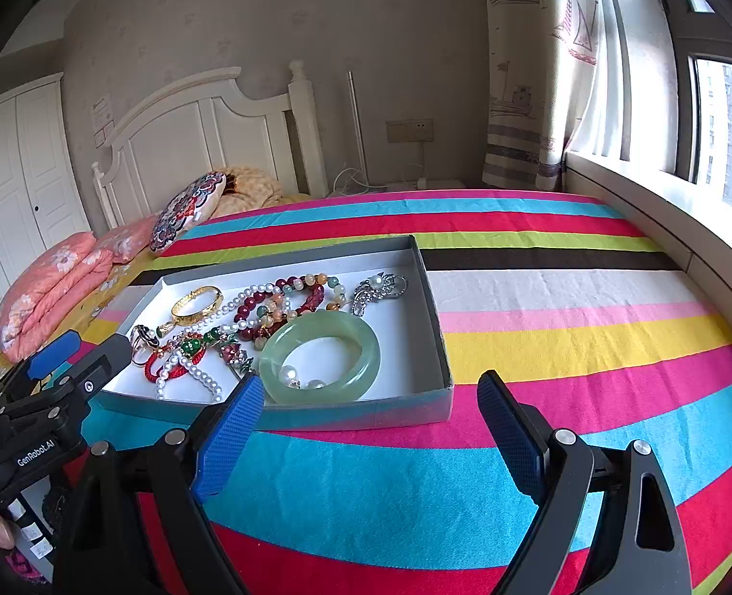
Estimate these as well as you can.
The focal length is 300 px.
- Answer this for the image: the spot at pixel [469, 187] closer to the camera than the spot at pixel [393, 459]? Reply YES or NO.
- NO
- From the camera, how far is the spot at pixel [396, 84]?
- approx. 87.7 centimeters
- Looking at this photo, what's the depth of the spot at pixel [600, 221]?
- approx. 33.1 centimeters
- The spot at pixel [118, 361] — depth?
- approx. 11.3 centimeters
- Compute the depth of the spot at pixel [333, 247] in camera coordinates.
- approx. 27.8 centimeters
- I'd like the distance from the camera to the spot at pixel [410, 174].
- approx. 107.4 centimeters
